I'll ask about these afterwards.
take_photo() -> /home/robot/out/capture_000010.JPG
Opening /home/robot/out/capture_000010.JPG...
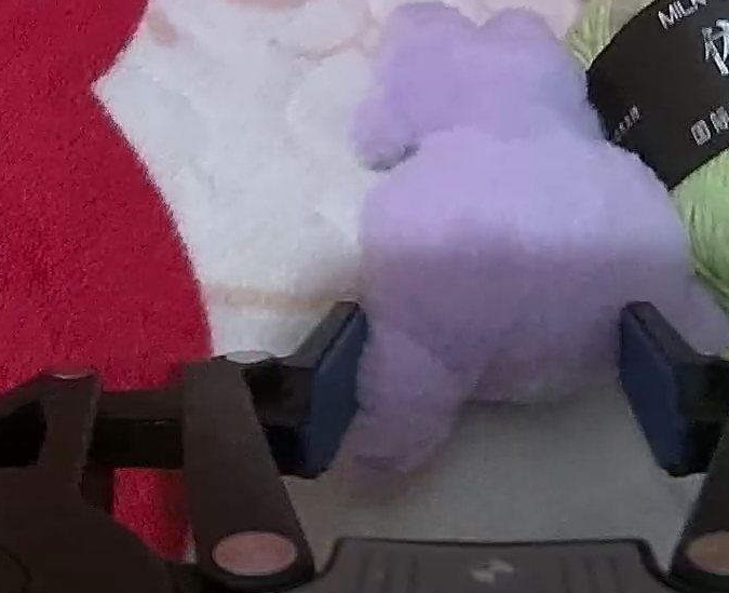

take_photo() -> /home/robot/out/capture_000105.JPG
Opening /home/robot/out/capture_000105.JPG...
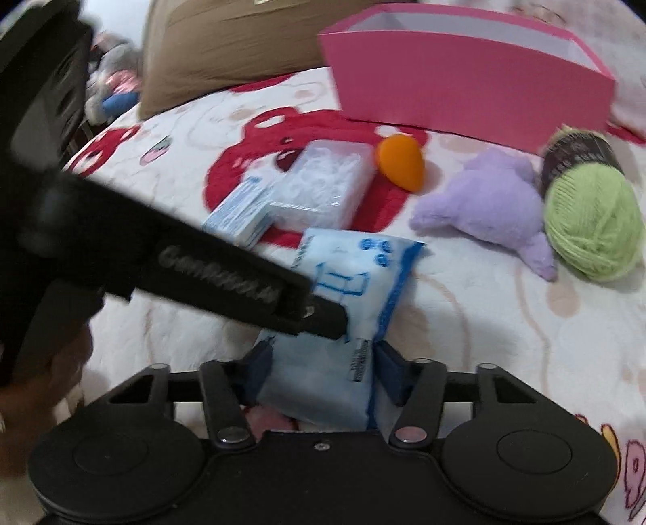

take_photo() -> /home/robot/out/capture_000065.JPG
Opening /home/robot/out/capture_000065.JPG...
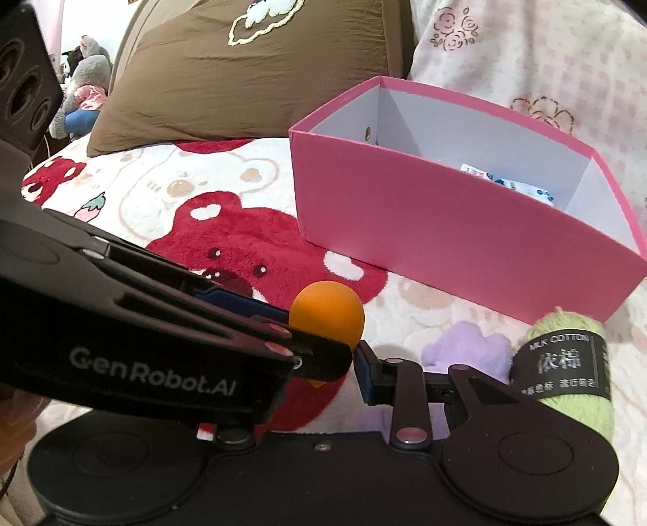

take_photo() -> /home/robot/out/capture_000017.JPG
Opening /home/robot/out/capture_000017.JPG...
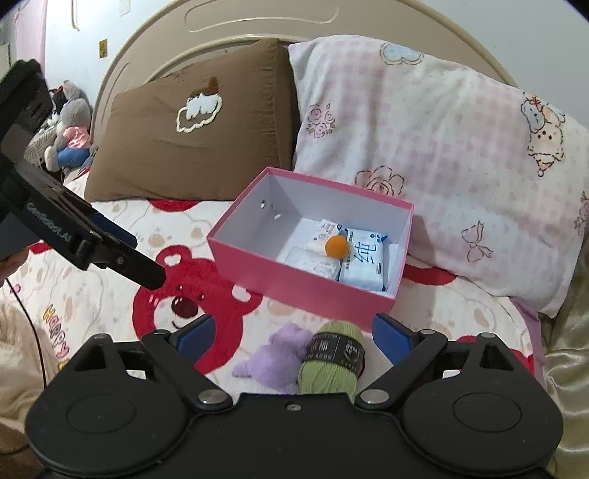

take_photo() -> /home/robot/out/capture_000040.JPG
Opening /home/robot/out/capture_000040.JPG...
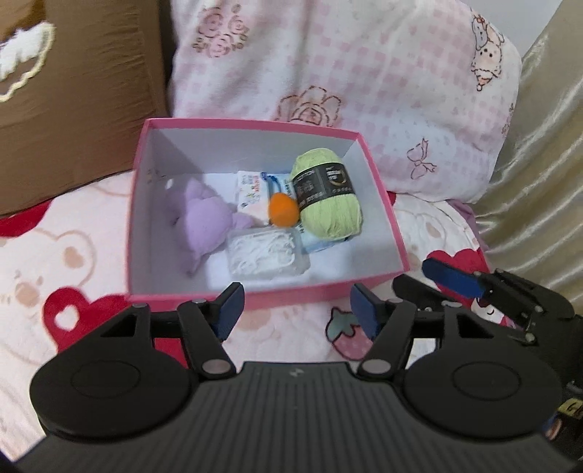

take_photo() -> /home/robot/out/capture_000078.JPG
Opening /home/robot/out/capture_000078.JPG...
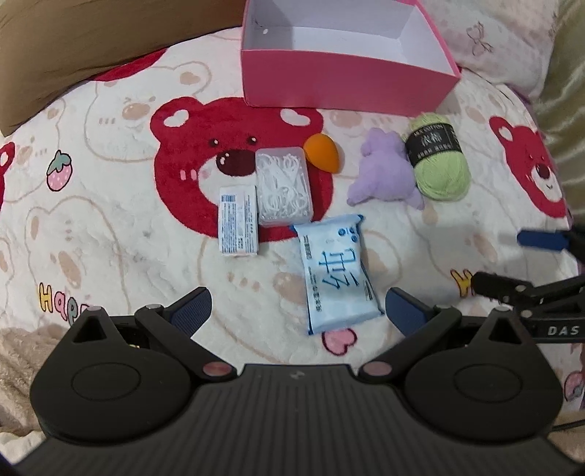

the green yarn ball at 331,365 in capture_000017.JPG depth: 12.0 inches
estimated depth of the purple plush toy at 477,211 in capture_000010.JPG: 6.1 inches
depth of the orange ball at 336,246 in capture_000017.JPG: 18.1 inches
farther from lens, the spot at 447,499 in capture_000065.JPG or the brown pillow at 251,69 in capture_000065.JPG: The brown pillow at 251,69 in capture_000065.JPG
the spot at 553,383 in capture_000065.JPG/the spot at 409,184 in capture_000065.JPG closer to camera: The spot at 553,383 in capture_000065.JPG
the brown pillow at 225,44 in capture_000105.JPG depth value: 16.5 inches
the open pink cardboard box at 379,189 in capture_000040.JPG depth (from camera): 12.8 inches
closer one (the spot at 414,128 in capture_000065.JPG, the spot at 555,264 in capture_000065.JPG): The spot at 555,264 in capture_000065.JPG
